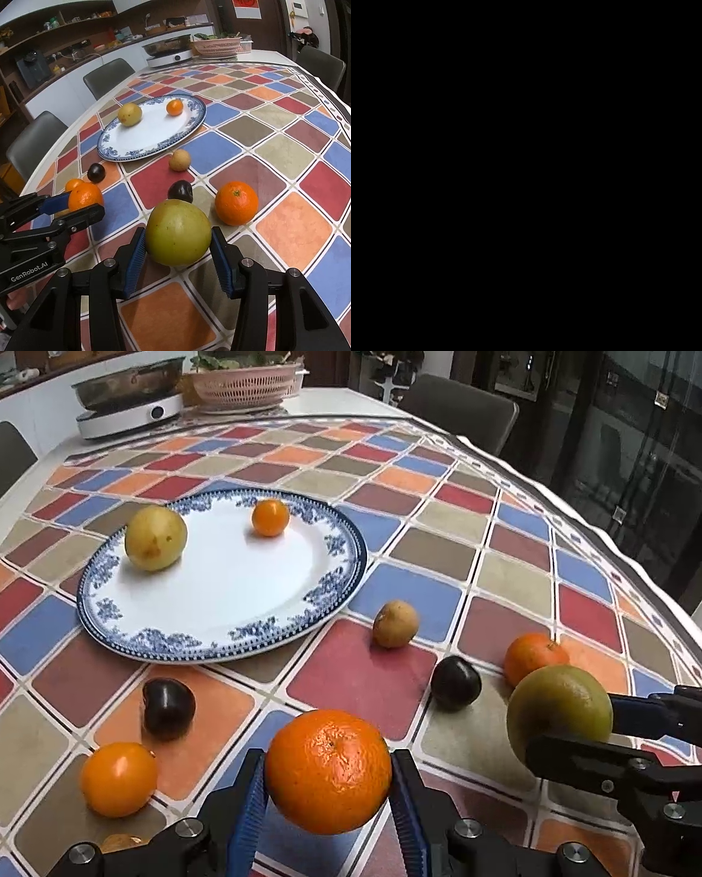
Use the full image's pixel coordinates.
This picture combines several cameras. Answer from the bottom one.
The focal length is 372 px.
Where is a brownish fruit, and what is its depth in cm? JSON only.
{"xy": [394, 624], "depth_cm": 20.4}
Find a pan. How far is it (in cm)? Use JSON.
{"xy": [128, 386], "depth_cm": 48.9}
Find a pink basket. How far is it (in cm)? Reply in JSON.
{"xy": [242, 384], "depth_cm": 55.3}
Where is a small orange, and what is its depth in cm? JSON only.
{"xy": [270, 517], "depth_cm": 27.2}
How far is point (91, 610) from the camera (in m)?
0.209
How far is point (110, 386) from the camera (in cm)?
48.0
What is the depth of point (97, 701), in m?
0.181
